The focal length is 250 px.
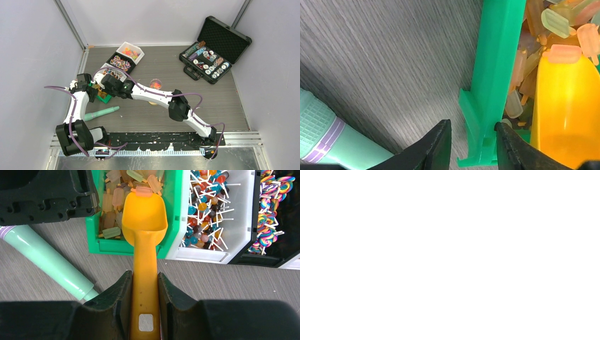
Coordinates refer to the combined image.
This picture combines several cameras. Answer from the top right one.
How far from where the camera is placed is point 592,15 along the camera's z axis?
180 mm

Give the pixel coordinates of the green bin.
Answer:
[488, 62]

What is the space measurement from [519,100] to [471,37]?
0.220 feet

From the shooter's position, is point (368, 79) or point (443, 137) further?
point (368, 79)

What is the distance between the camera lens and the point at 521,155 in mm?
87

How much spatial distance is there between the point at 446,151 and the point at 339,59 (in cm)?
12.1

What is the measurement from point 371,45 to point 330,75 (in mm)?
39

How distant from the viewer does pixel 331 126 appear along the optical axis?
182 millimetres

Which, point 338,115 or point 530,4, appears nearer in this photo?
point 530,4

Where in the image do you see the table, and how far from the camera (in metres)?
(360, 22), 0.190 metres

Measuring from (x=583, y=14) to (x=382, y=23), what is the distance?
0.152 meters

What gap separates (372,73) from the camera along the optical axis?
20.4 cm

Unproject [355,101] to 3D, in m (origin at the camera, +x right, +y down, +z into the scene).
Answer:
(-0.076, 0.014, 0.209)

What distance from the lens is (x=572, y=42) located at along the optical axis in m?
0.188

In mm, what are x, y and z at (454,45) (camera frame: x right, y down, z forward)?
(5, -32, 205)

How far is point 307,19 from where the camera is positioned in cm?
18.4

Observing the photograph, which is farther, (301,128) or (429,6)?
(429,6)

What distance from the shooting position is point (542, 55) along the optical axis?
0.186 meters

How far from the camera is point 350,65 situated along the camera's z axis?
0.653 feet
